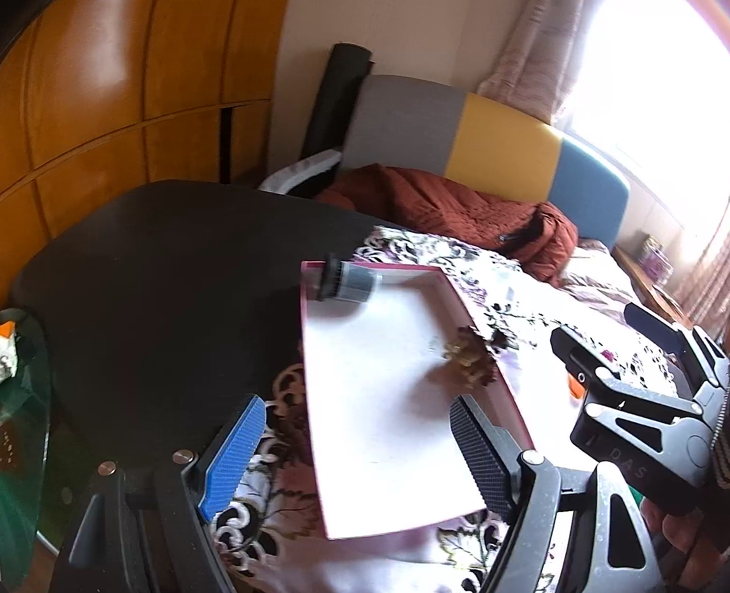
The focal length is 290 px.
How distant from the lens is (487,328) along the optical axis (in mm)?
368

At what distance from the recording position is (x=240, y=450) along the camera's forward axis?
0.081m

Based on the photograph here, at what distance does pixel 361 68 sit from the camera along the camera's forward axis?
0.913 meters

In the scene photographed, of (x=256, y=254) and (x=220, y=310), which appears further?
(x=256, y=254)

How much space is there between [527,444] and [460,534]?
102 mm

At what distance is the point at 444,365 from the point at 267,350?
18.5 cm

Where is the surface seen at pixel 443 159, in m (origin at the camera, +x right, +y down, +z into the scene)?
(0.272, -0.479, 0.909)

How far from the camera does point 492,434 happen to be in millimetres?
81

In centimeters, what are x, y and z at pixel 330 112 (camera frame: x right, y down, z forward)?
(-12.9, -73.5, 99.0)

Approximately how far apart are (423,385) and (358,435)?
0.086m

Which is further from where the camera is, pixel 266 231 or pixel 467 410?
pixel 266 231

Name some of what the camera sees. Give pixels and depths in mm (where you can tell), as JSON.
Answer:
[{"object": "dark table", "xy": [150, 270], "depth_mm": 334}, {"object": "pink-rimmed tray", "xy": [312, 364]}]

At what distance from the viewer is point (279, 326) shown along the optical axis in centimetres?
30.5

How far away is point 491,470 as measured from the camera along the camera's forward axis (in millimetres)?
71

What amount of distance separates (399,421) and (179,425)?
197 mm

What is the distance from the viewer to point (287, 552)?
0.462 ft

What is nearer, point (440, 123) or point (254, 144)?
point (440, 123)

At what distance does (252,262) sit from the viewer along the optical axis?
384mm
